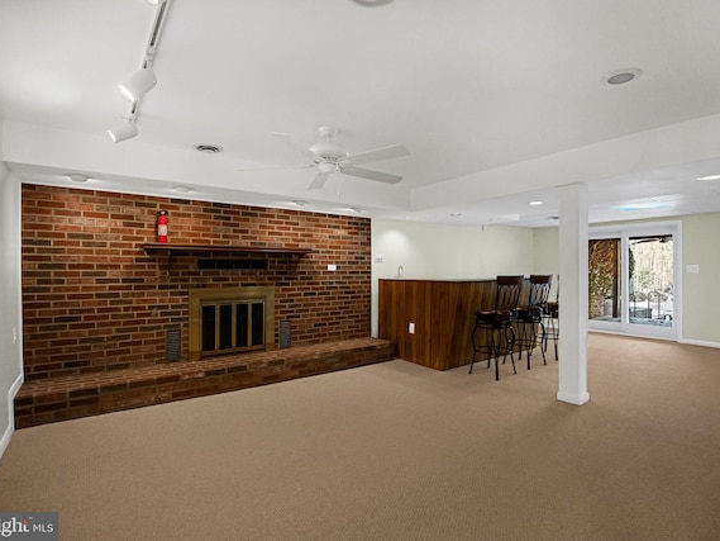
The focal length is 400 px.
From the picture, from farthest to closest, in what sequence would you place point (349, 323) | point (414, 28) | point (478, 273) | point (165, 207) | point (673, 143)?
point (478, 273) → point (349, 323) → point (165, 207) → point (673, 143) → point (414, 28)

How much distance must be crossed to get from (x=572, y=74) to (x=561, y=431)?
8.50 feet

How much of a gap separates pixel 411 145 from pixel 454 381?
2.65m

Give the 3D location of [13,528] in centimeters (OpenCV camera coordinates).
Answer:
(-172, 128, 204)

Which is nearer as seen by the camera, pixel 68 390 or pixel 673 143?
pixel 673 143

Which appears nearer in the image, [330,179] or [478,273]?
[330,179]

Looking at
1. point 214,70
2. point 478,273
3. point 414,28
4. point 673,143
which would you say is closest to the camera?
point 414,28

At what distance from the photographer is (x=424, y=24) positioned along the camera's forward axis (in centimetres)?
183

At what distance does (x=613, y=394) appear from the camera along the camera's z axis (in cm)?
392

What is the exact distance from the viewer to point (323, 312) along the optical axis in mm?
5678

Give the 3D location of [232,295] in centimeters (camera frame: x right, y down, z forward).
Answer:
(-156, 31, 492)

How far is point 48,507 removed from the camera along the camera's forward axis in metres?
2.26

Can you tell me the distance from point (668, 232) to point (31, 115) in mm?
8651

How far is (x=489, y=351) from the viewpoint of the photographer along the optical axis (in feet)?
16.6

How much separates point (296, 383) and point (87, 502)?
95.2 inches

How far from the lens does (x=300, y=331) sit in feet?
17.9

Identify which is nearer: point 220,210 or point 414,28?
point 414,28

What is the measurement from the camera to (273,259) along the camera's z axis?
206 inches

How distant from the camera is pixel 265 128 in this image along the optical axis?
126 inches

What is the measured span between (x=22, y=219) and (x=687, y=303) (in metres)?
8.97

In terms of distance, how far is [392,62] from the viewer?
7.13 ft

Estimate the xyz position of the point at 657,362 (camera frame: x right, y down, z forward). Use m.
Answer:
(3.99, 1.24, 5.16)

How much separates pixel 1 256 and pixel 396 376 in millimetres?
3788
